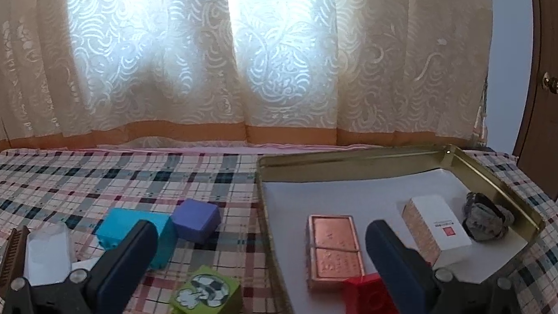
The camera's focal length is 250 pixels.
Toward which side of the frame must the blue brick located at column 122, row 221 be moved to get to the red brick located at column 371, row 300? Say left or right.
right
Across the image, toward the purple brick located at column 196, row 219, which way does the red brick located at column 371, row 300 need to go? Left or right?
left
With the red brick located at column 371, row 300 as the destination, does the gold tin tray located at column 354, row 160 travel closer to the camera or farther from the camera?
closer
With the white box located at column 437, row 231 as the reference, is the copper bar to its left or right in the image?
left
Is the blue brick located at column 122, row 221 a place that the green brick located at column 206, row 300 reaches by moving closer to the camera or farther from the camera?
farther
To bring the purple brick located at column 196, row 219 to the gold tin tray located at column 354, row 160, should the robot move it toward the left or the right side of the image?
right
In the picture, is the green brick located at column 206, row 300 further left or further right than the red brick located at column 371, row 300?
left
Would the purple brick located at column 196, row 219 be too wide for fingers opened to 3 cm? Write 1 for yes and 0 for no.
1
